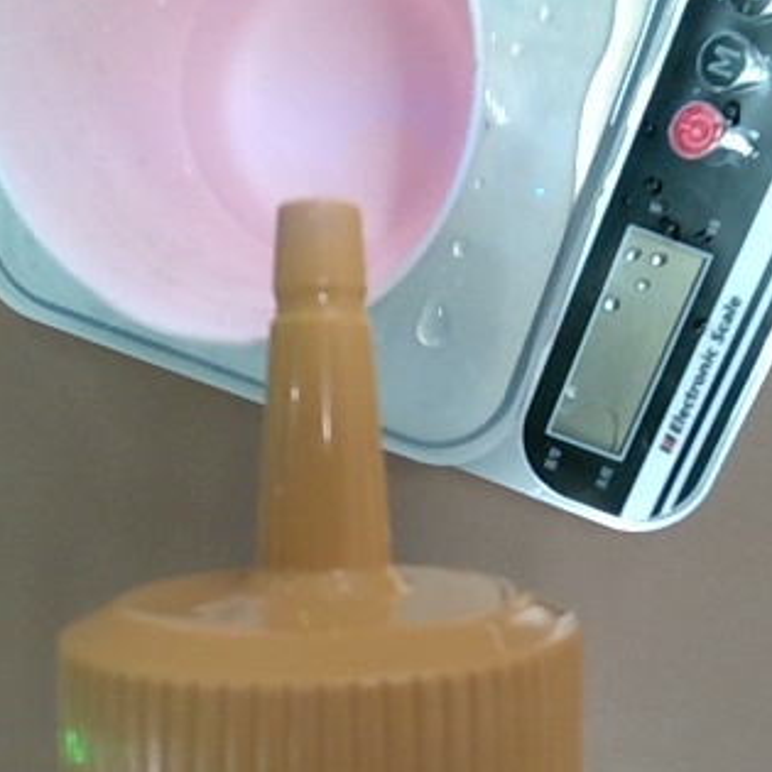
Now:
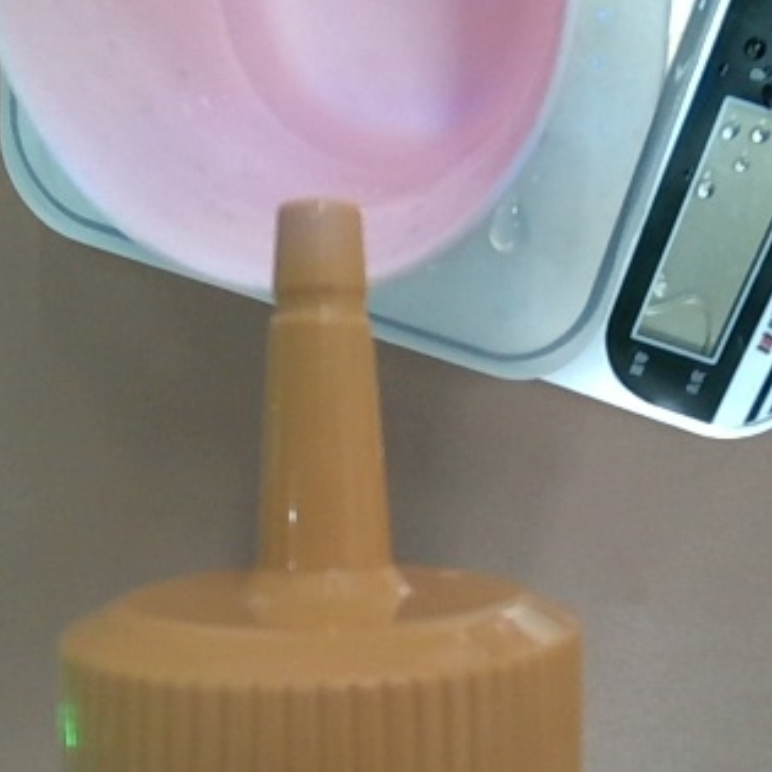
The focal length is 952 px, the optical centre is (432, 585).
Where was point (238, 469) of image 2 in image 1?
[172, 551]
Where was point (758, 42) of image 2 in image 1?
[655, 181]
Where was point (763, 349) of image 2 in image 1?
[665, 449]
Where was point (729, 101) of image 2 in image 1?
[631, 228]
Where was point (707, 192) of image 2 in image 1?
[613, 306]
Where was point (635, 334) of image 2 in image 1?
[550, 431]
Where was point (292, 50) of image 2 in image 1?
[244, 157]
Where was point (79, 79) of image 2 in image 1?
[46, 149]
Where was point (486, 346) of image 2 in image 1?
[410, 433]
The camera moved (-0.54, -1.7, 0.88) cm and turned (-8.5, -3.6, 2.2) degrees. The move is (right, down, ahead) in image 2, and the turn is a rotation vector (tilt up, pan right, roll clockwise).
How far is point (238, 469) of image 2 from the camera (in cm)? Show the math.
In image 1: (172, 551)
Lens distortion: small
Corrected for the turn = (172, 551) rotated by (8.5, 3.6, -2.2) degrees = (228, 418)
Shift in y = 418 - 469 = -51 px
Pixels from centre = 418 - 585 = -167 px
Depth = (focal length × move down - pixels from centre × move ahead) / shift = (952 × (-1.7) - (-167) × 0.88) / (-51) = (-1618.4 - (-146.96)) / (-51) = -1471.44 / (-51) = 28.9 cm
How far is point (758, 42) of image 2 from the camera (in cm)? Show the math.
In image 1: (655, 181)
Lens distortion: small
Corrected for the turn = (655, 181) rotated by (8.5, 3.6, -2.2) degrees = (720, -18)
Shift in y = -18 - 42 = -60 px
Pixels from centre = -18 - 585 = -603 px
Depth = (focal length × move down - pixels from centre × move ahead) / shift = (952 × (-1.7) - (-603) × 0.88) / (-60) = (-1618.4 - (-530.64)) / (-60) = -1087.76 / (-60) = 18.1 cm
